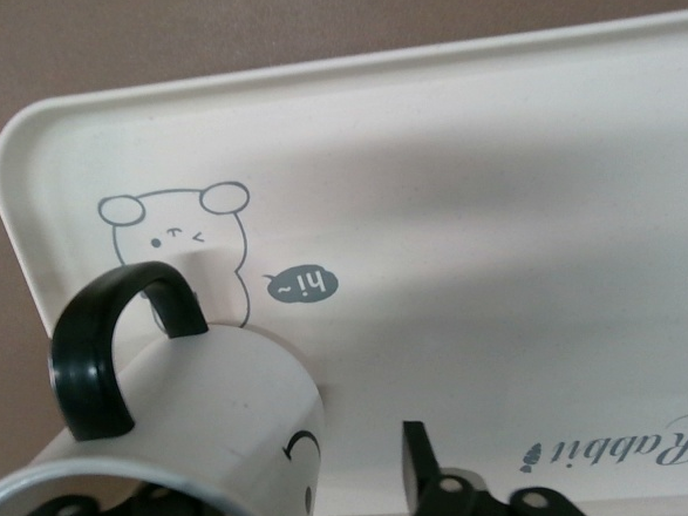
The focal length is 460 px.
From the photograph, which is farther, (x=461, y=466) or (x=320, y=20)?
(x=461, y=466)

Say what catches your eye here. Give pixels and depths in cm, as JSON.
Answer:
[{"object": "little rabbit drawing", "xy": [179, 237], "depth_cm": 17.7}, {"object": "cup", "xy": [195, 421], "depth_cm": 12.2}]

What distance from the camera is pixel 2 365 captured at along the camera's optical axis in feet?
0.66

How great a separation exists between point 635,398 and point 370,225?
136 mm

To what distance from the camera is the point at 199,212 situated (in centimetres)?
17.3

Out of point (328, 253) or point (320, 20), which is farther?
point (328, 253)

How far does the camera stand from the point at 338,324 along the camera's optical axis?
0.18 meters

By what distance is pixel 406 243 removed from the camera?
6.80 inches

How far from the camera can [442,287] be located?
17.8cm

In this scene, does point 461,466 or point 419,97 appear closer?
point 419,97

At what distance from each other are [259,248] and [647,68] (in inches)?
5.81

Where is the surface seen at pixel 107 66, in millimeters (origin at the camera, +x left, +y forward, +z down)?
(83, 161, -67)

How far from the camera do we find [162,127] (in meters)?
0.16

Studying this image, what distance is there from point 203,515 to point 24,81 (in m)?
0.16

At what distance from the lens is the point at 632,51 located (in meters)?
0.15

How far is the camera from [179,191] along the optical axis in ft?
0.56

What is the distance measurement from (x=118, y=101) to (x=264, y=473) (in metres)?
0.13

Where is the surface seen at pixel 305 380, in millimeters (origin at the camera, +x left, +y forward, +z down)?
(16, 183, 50)
